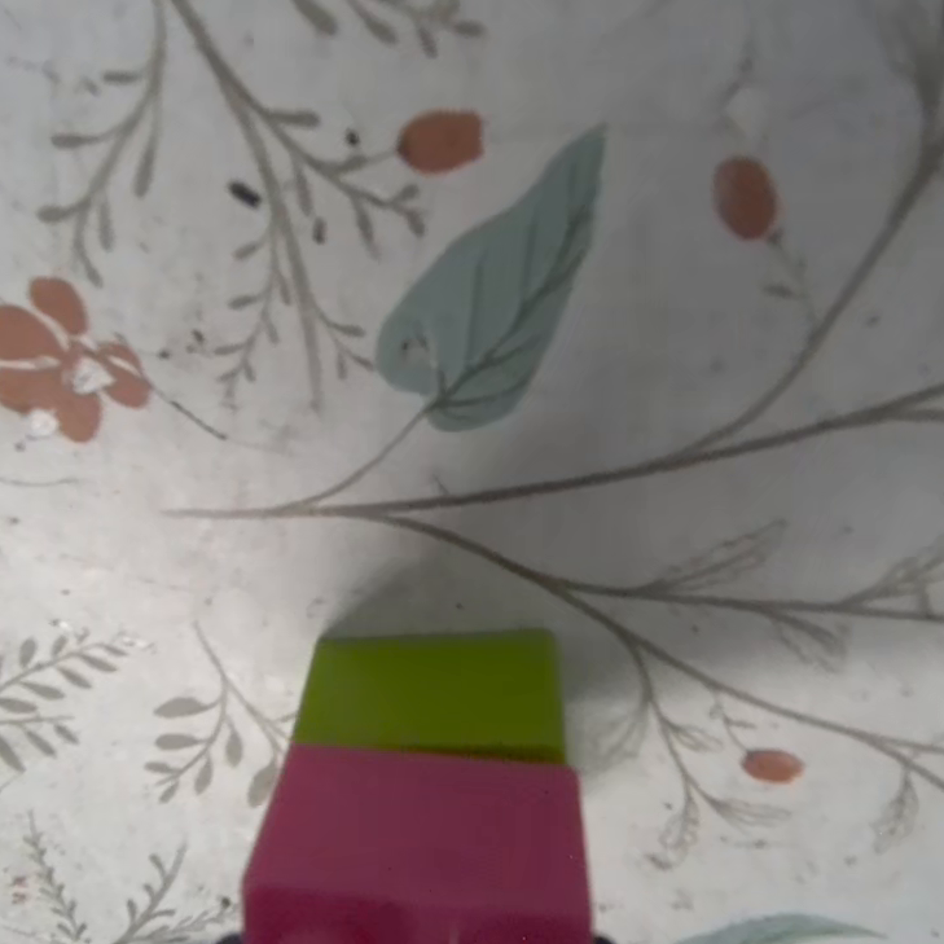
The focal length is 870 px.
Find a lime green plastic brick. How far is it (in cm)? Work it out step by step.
Location: (465, 696)
Edges: (309, 678), (559, 698)
Size in pixels = √((559 - 309)² + (698 - 678)²) = 251 px
Physical size ≈ 3.0 cm
Depth = focal length × physical size / size in pixels = 870 × 3.0 / 251 = 10.4 cm
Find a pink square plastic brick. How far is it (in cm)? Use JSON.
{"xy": [413, 874], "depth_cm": 8.0}
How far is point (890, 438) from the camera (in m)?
0.098
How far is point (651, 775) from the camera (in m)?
0.122
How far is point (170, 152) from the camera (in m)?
0.090
